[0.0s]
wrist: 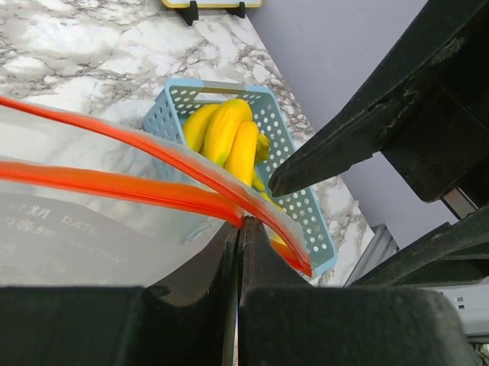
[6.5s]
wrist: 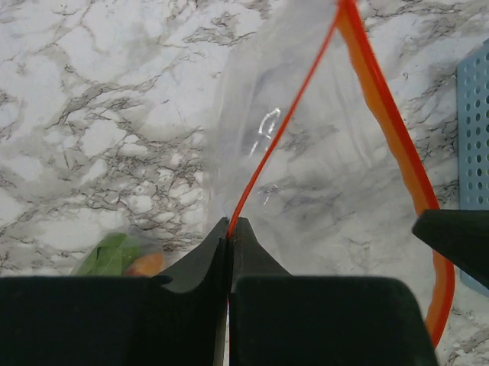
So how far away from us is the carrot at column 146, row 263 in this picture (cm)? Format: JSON {"result_cm": 31.8}
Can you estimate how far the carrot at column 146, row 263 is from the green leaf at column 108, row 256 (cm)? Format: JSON {"result_cm": 4.0}
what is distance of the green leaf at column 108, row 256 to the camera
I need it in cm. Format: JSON {"result_cm": 29.9}
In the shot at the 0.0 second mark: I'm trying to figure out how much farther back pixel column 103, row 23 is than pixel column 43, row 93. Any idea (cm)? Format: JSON {"result_cm": 9.3}
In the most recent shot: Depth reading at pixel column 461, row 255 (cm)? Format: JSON {"result_cm": 9.6}
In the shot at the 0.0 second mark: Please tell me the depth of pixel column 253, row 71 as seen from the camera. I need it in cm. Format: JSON {"result_cm": 70.8}
